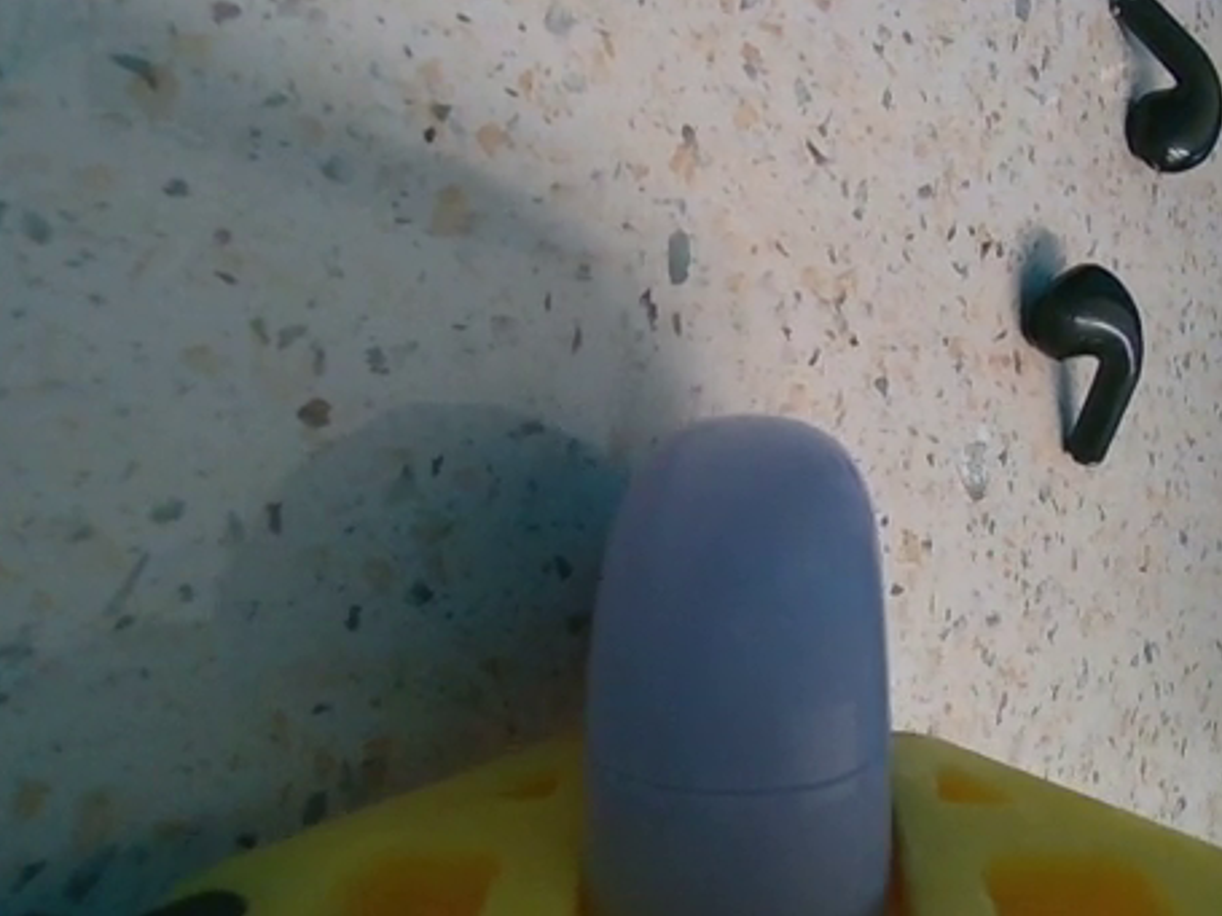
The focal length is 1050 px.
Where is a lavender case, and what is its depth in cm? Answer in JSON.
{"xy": [739, 621], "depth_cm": 6.2}
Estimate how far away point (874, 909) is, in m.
0.066
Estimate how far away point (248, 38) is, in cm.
7.6
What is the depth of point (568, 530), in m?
0.098
